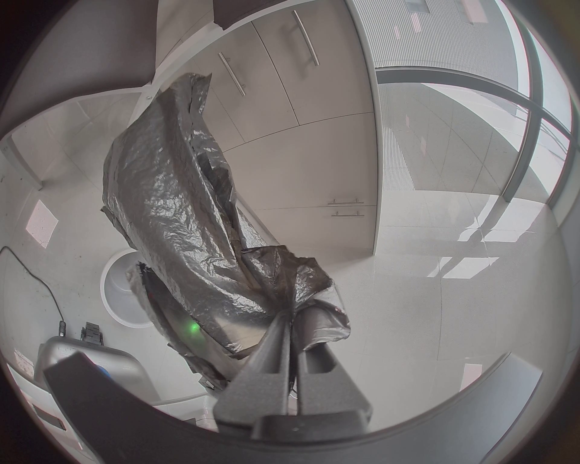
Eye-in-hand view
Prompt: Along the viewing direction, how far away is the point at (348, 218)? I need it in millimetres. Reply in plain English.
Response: Measured from the camera, the point at (348, 218) is 721 mm away.

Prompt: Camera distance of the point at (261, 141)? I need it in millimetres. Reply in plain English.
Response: Seen from the camera, the point at (261, 141) lies at a depth of 508 mm.

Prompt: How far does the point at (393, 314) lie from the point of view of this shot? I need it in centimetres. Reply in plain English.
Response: The estimated depth of the point at (393, 314) from the camera is 66.1 cm.

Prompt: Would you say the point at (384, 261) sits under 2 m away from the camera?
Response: yes

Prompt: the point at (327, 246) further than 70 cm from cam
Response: yes

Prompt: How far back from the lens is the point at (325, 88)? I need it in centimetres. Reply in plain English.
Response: Measured from the camera, the point at (325, 88) is 31.0 cm away.

